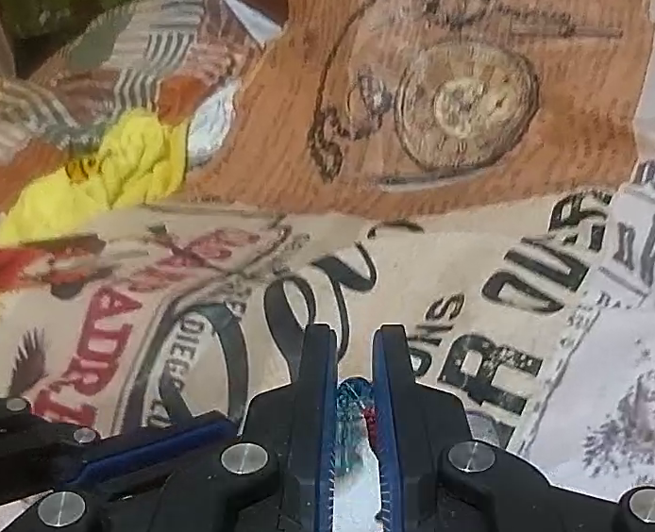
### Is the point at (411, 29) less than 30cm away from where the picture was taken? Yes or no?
No.

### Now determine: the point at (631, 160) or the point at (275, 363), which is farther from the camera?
point at (631, 160)

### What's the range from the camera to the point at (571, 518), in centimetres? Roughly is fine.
7

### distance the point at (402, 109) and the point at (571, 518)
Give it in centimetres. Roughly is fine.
46

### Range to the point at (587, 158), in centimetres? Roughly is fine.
38

